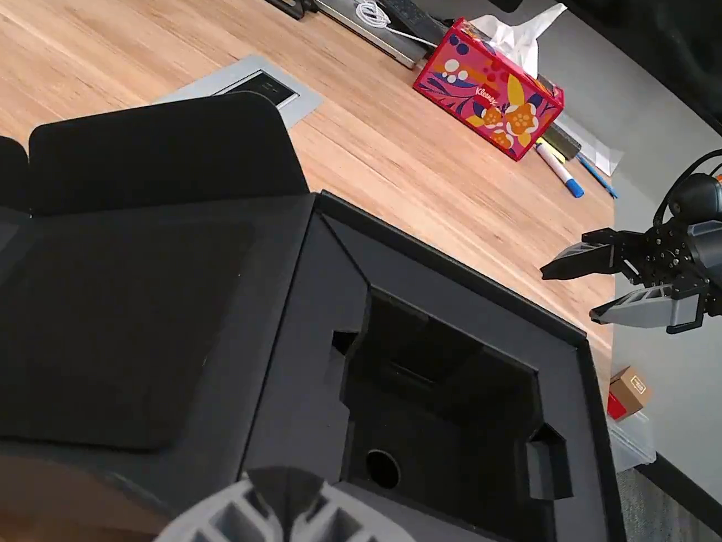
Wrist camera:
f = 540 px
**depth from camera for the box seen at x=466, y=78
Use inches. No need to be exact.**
Roughly 34 inches.

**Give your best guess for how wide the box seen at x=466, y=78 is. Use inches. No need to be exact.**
The box seen at x=466, y=78: about 5 inches.

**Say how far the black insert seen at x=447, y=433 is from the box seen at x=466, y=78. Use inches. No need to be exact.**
Best guess: 28 inches.

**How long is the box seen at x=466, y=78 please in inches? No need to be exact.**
About 9 inches, I think.

